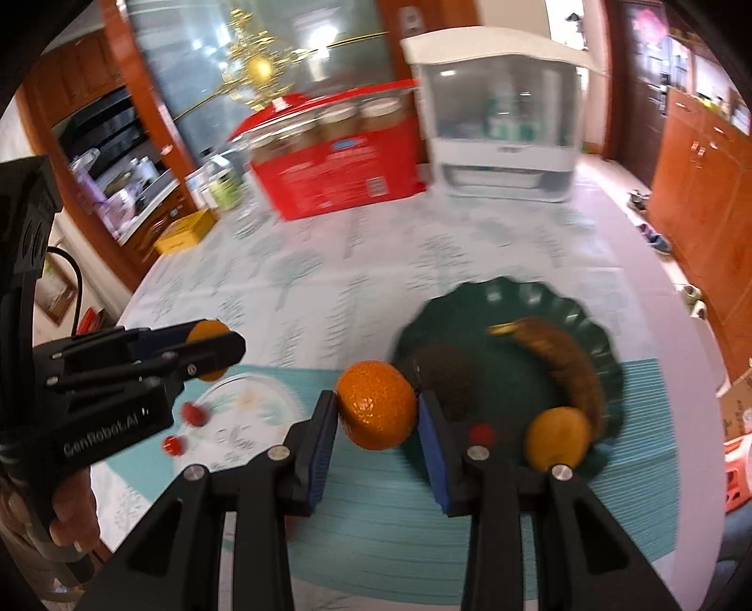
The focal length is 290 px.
### Which is nearer to the camera, would you say: the brown banana near (x=573, y=370) or the orange near (x=377, y=399)?
A. the orange
B. the brown banana
A. the orange

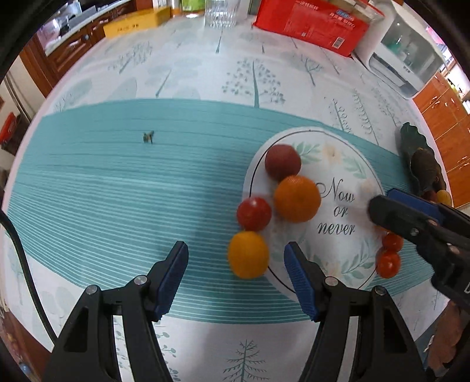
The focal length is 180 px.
### Which is nearer to the camera, would you say: the small yellow fruit near (x=248, y=252) or the white plate near (x=340, y=239)?
A. the white plate
B. the small yellow fruit
B. the small yellow fruit

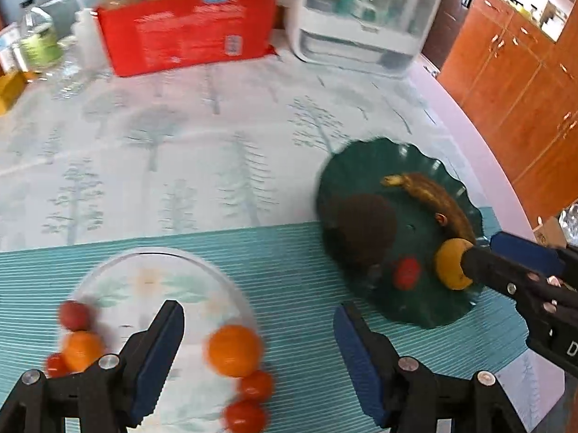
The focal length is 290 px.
### Which is nearer to the camera, would you say: the dark green scalloped plate near (x=356, y=169) or the white plate near (x=126, y=291)?
A. the dark green scalloped plate
B. the white plate
B. the white plate

